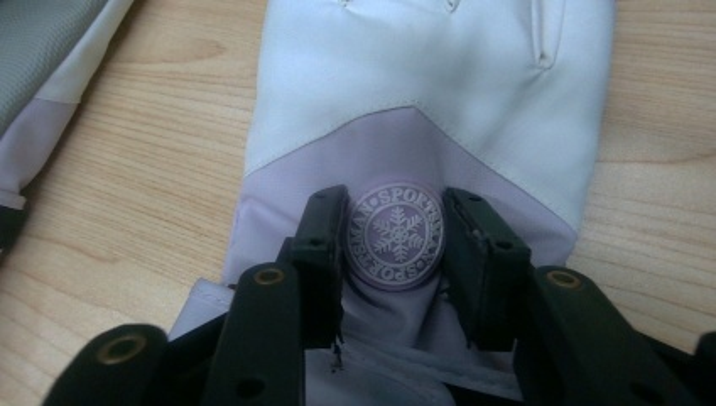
Which of the spot at x=144, y=286 and the round white snowflake badge at x=394, y=234 is at the front, depth-wise? Return JSON.
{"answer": "round white snowflake badge at x=394, y=234"}
Compare the spot at x=100, y=170 with the spot at x=365, y=208: which one is closer to the camera? Return JSON.
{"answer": "spot at x=365, y=208"}
The round white snowflake badge at x=394, y=234 and the spot at x=144, y=286: distance (centimeters)? Round it. Return JSON.
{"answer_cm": 10}
Seen from the camera, which is farther off, the spot at x=166, y=217 or the spot at x=691, y=337? Return JSON.
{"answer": "spot at x=166, y=217"}
the depth at the spot at x=267, y=242 (centimeters)? Round it. Return JSON.
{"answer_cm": 11}
how far away is the spot at x=345, y=276 from the camera in this shot
Report lengths in centimeters. Round it. Return JSON.
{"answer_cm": 9}
Tell me how far it is between the spot at x=365, y=208 and the spot at x=267, y=242. Report lengths in centimeters. Round it. Return JSON.
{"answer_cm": 3}
